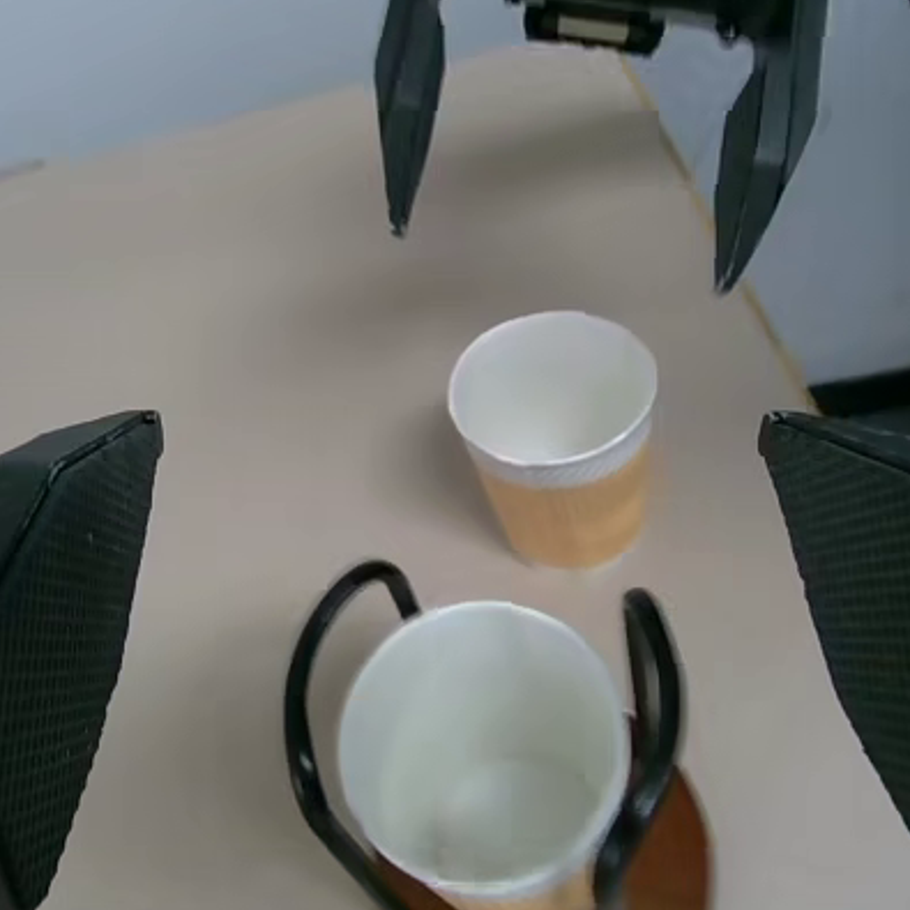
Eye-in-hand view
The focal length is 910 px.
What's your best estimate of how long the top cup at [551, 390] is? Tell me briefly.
Best guess, 9.5 cm.
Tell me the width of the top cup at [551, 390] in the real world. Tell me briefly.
About 6.3 cm.
